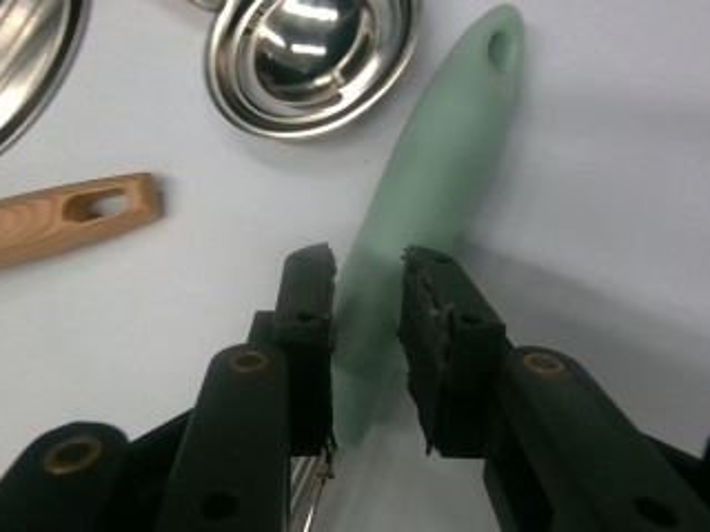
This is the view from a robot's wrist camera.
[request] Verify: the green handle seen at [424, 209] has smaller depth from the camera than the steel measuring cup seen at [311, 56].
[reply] yes
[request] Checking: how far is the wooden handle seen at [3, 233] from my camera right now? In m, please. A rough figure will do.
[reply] around 0.15 m
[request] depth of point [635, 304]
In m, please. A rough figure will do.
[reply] around 0.12 m
